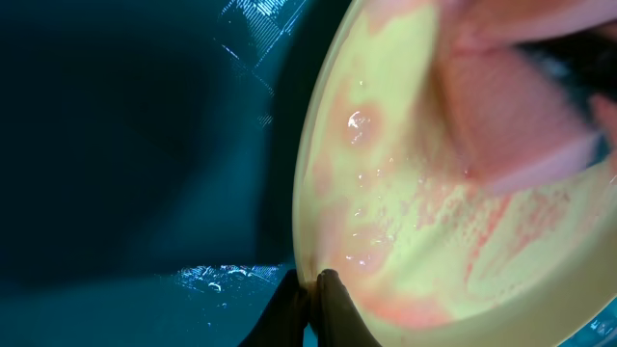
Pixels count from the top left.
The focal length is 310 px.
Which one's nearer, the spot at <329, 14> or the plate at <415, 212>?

spot at <329, 14>

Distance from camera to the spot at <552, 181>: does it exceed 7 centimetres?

Yes.

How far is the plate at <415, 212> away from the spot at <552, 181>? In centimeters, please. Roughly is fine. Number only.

6

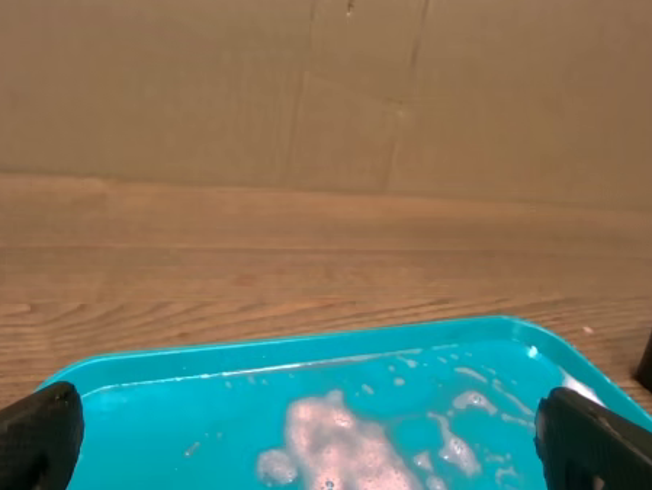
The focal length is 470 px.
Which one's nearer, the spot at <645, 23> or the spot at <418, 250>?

spot at <418, 250>

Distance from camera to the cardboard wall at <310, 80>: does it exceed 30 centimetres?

Yes.

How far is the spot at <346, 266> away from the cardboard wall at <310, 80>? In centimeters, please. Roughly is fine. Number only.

25

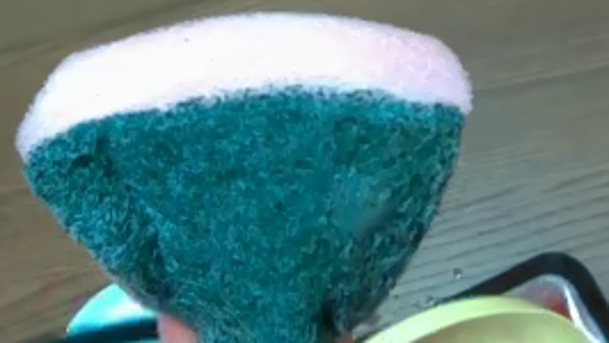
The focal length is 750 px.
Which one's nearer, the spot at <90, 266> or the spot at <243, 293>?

spot at <243, 293>

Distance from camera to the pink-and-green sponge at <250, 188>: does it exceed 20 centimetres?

No.

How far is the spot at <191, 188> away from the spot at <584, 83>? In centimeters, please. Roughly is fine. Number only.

58

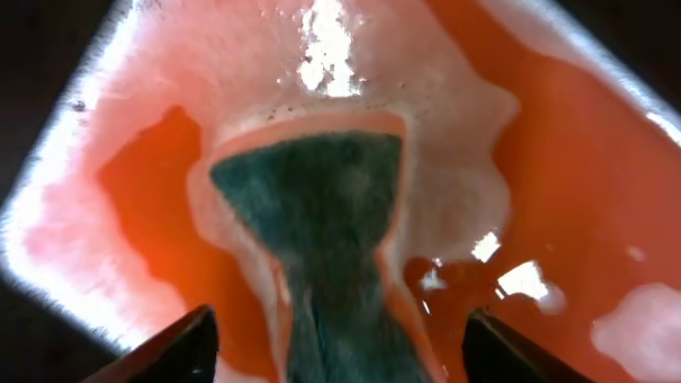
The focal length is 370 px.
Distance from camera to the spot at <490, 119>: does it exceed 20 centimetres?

No.

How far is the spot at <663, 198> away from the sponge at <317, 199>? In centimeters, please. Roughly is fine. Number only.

11

